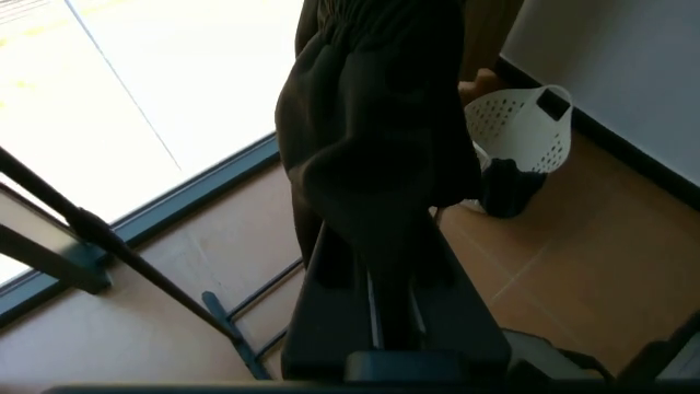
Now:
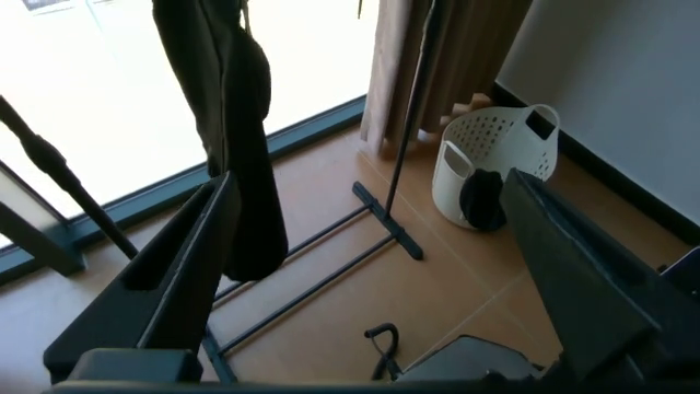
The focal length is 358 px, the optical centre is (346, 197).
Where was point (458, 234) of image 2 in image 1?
[474, 221]
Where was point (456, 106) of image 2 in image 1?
[461, 84]
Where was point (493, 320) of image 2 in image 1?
[514, 303]
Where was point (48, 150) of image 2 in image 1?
[89, 218]
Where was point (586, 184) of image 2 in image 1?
[597, 157]
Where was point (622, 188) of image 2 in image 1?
[634, 160]
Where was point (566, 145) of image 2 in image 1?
[575, 118]
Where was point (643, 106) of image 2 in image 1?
[657, 76]
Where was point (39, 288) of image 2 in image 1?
[69, 307]
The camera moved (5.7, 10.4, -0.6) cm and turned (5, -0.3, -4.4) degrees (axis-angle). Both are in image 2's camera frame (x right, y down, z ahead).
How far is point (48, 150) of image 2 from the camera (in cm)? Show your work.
In image 1: (89, 218)
Lens distortion: small
Corrected for the turn = (89, 218) rotated by (-5, 0.3, 4.4) degrees = (88, 230)
Shift in y = 230 − 150 = 80 px
Pixels from centre = 230 − 197 = 33 px
Depth = (focal length × move down − pixels from centre × move ahead) ÷ shift = (358 × 10.4 − 33 × (-0.6)) ÷ 80 = (3723.2 − (-19.8)) ÷ 80 = 3743 ÷ 80 = 46.8 cm
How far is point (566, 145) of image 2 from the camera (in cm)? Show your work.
In image 1: (575, 118)
Lens distortion: small
Corrected for the turn = (575, 118) rotated by (-5, 0.3, 4.4) degrees = (579, 168)
Shift in y = 168 − 145 = 23 px
Pixels from centre = 168 − 197 = -29 px
Depth = (focal length × move down − pixels from centre × move ahead) ÷ shift = (358 × 10.4 − (-29) × (-0.6)) ÷ 23 = (3723.2 − 17.4) ÷ 23 = 3705.8 ÷ 23 = 161.1 cm
